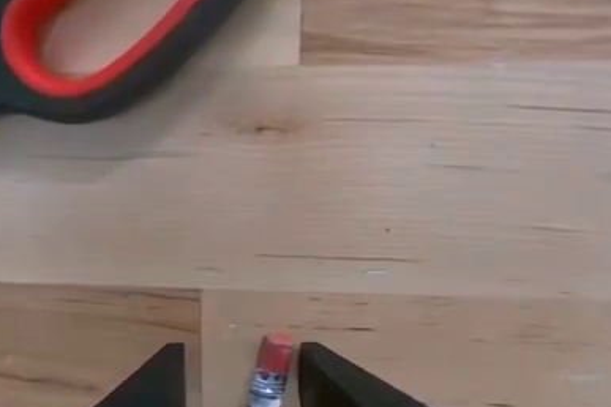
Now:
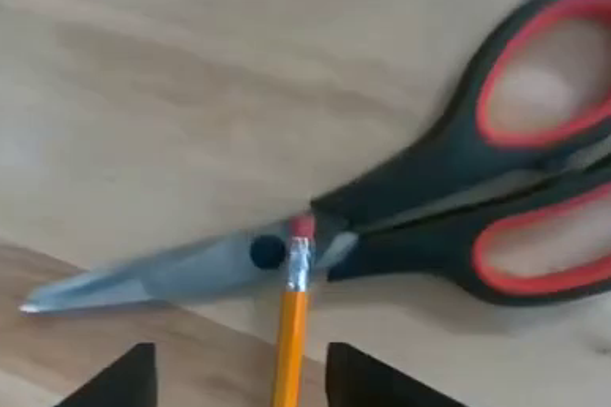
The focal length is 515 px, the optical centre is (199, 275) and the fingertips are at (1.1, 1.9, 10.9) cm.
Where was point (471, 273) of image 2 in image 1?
[27, 90]
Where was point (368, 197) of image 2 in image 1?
out of view
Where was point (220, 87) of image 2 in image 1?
out of view
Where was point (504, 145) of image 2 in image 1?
out of view
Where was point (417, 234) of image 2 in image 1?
out of view
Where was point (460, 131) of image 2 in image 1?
out of view
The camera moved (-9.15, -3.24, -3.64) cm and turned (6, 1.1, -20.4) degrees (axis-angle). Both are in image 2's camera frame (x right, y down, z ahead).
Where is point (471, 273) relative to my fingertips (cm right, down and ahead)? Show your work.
Same point in image 1: (27, 90)
Lens distortion: small
Corrected for the turn = (27, 90) rotated by (-6, -1.1, 20.4) degrees = (86, 99)
Disparity in x = 86 - 471 = -385 px
Pixels from centre = 86 - 199 = -113 px
Depth = (focal length * move right - pixels from centre * move ahead) / disparity = (515 * (-9.15) - (-113) * (-3.64)) / (-385) = (-4712.25 - 411.32) / (-385) = -5123.57 / (-385) = 13.3 cm
Right of the camera = (x - centre x) * depth / focal length = (471 - 199) * 13.3 / 515 = 7.0 cm
Down from the camera = (y - centre y) * depth / focal length = (273 - 275) * 13.3 / 515 = -0.1 cm
Offset = (right, down, depth) - fingertips = (7.0, -0.1, 13.3) - (1.1, 1.9, 10.9) = (5.9, -2.0, 2.4) cm
Between the fingers? no
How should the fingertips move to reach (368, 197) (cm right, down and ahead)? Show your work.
Same point in image 1: out of view, so can't triangulate
Depth: about 13.4 cm
Right of the camera = (x - centre x) * depth / focal length = (368 - 199) * 13.4 / 515 = 4.4 cm
Down from the camera = (y - centre y) * depth / focal length = (197 - 275) * 13.4 / 515 = -2.0 cm
Offset = (right, down, depth) - fingertips = (4.4, -2.0, 13.4) - (1.1, 1.9, 10.9) = (3.3, -3.9, 2.5) cm
Between the fingers? no
